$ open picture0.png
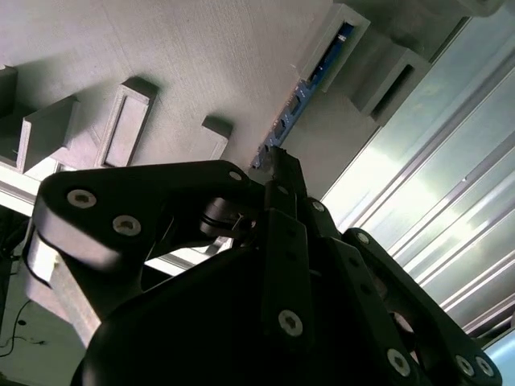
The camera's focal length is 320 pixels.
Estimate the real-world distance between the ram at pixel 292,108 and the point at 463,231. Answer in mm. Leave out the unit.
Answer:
164
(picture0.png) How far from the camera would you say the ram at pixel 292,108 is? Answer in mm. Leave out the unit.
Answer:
165
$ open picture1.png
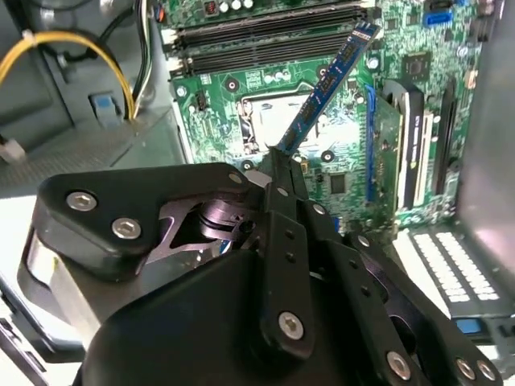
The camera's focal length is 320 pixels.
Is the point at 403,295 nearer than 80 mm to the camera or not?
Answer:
No
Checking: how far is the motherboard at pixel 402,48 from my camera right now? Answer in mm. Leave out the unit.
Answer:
243
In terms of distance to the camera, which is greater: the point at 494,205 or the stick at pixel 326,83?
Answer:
point at 494,205
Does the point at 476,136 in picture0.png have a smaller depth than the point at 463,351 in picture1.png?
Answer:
No
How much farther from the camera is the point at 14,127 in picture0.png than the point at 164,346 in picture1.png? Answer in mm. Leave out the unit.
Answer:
124
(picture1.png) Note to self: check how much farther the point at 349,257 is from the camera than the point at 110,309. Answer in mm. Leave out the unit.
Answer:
32
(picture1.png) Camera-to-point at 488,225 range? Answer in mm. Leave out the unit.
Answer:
265
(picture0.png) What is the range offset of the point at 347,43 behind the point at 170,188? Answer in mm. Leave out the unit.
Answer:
45
